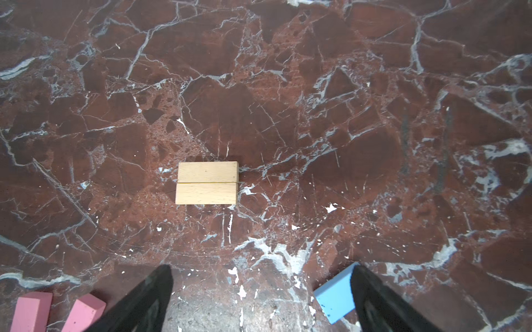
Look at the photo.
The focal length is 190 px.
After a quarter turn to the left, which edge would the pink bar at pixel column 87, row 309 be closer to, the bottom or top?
bottom
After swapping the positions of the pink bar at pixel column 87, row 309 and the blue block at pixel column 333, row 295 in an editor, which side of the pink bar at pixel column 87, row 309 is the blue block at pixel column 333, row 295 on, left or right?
left
